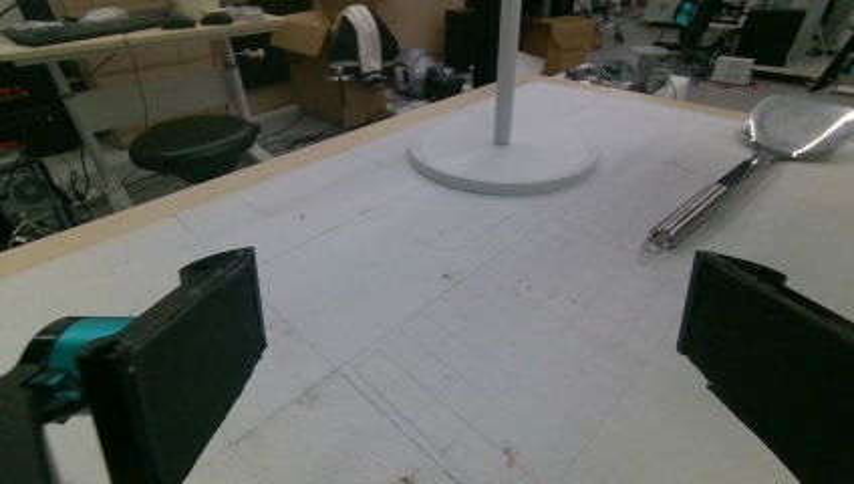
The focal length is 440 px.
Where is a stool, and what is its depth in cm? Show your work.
Location: (190, 148)
Edge pixels: (129, 149), (246, 149)
Span in pixels = 246 − 129 = 117 px
Physical span ≈ 28.1 cm
Distance = focal length × physical span ÷ span in pixels = 440 × 28.1 ÷ 117 = 105.7 cm
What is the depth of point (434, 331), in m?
0.28
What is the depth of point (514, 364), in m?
0.25
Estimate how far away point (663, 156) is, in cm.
50.2
